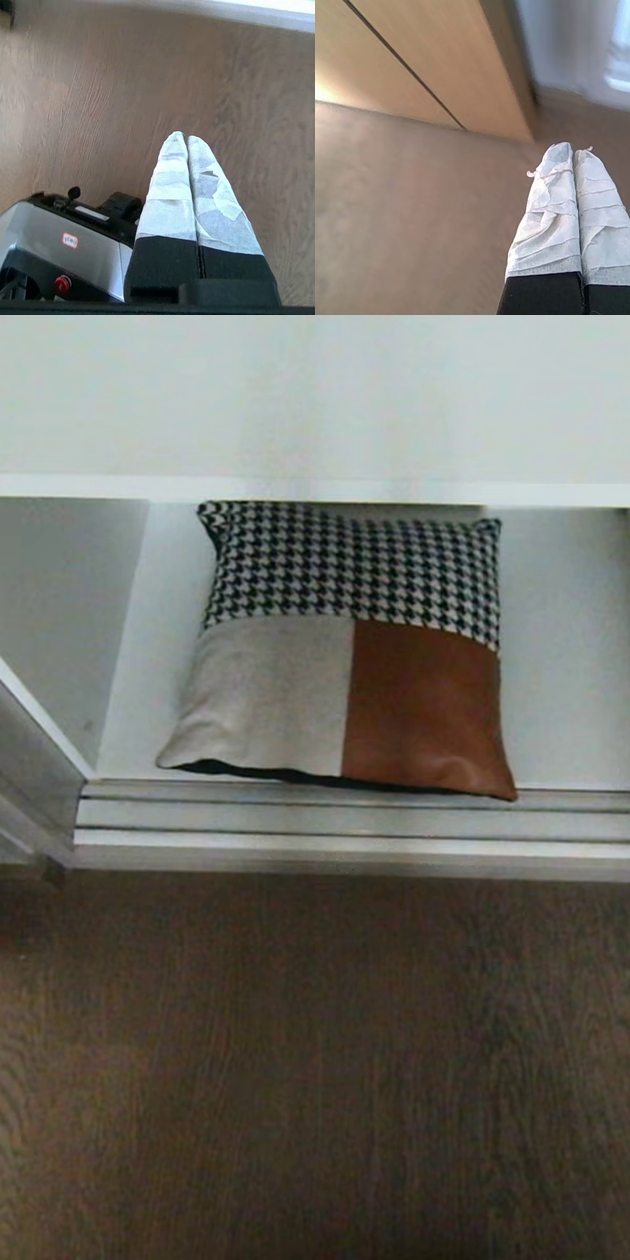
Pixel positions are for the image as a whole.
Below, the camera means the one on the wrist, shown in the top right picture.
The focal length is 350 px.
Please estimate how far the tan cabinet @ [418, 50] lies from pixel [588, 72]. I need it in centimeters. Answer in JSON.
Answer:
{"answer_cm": 30.6}
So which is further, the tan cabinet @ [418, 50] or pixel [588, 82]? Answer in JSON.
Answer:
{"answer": "pixel [588, 82]"}
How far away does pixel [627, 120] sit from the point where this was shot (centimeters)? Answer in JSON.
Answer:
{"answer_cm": 70.1}
